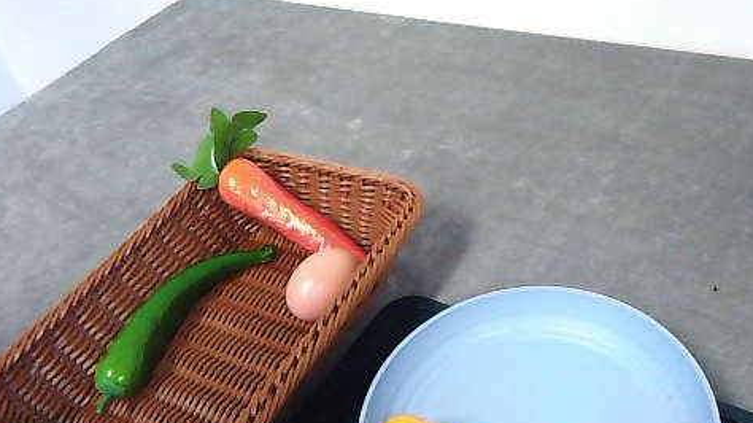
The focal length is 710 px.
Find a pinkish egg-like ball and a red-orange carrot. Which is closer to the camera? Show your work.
Pinkish egg-like ball: pixel (321, 283), depth ≈ 47.3 cm
Red-orange carrot: pixel (288, 207), depth ≈ 53.5 cm
Compare the depths: 47.3 < 53.5
Answer: pinkish egg-like ball
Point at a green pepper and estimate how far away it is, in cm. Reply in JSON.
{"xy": [167, 323], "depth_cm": 50.0}
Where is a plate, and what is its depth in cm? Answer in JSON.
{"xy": [558, 407], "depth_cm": 43.1}
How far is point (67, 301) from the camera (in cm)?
48.5
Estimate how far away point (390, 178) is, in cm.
52.2
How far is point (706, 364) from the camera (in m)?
0.445
